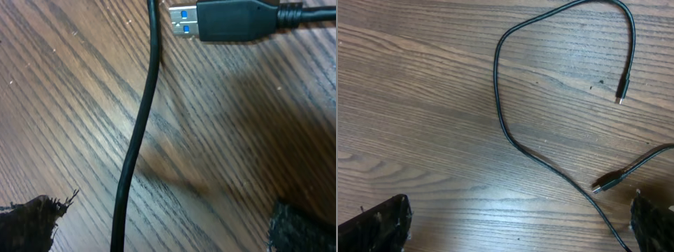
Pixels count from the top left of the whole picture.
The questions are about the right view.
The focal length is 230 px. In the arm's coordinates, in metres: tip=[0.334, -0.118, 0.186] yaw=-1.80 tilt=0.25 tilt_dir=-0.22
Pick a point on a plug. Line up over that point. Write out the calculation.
Plug: at (606, 183)
Going straight down, the gripper lands at: (523, 122)
Gap right in the image ~ 0.109 m
Gap up in the image ~ -0.079 m
Image right, in the arm's axes = (cos(yaw), sin(yaw)) = (cos(-1.80), sin(-1.80)) = (-0.227, -0.974)
Image up, in the arm's axes = (-sin(yaw), cos(yaw)) = (0.974, -0.227)
Move = gap right * image right + gap up * image up = 0.109 * (-0.227, -0.974) + (-0.079) * (0.974, -0.227) = (-0.102, -0.088) m
Target = tip + move = (0.334, -0.118) + (-0.102, -0.088) = (0.232, -0.206) m
Distance to move = sqrt((-0.102)**2 + (-0.088)**2) = 0.135 m
Already lined up (within 0.02 m)? 0.135 >= 0.02, so no
